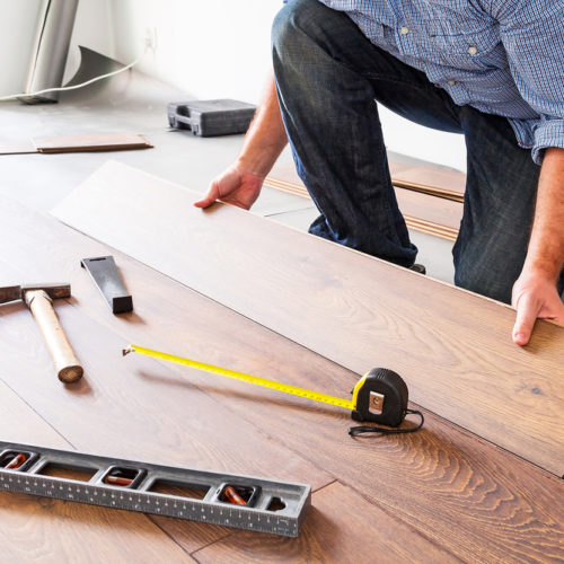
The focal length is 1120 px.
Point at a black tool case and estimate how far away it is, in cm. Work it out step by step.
Position in the image: (211, 116)
Endpoints: (168, 116), (252, 117)
Apparent span = √((252 − 168)² + (117 − 116)²) = 84 px
Physical span ≈ 26.2 cm
Depth = focal length × physical span / apparent span = 1120 × 26.2 / 84 = 349.3 cm
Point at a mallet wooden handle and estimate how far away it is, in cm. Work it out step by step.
Position in the image: (54, 336)
Endpoints: (33, 290), (73, 381)
Apparent span = √((73 − 33)² + (381 − 290)²) = 99 px
Physical span ≈ 15.1 cm
Depth = focal length × physical span / apparent span = 1120 × 15.1 / 99 = 170.8 cm
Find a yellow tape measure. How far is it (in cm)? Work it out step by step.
Position in the image: (364, 395)
Endpoints: (123, 352), (405, 404)
Apparent span = √((405 − 123)² + (404 − 352)²) = 287 px
Physical span ≈ 39.5 cm
Depth = focal length × physical span / apparent span = 1120 × 39.5 / 287 = 154.1 cm
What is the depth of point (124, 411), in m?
1.570
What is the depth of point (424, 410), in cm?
159.7
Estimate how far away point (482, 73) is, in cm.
182.3
